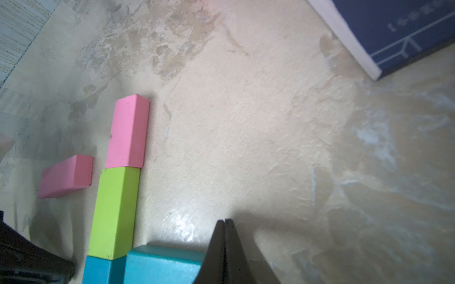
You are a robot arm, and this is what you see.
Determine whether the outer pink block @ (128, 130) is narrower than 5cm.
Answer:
Yes.
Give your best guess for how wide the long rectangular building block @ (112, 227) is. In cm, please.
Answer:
About 3.3cm.
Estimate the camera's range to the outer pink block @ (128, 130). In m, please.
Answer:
About 0.135m.
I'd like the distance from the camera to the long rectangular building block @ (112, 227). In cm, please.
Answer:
About 11.7cm.
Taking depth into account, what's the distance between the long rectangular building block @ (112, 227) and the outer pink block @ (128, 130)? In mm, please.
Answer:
About 69mm.
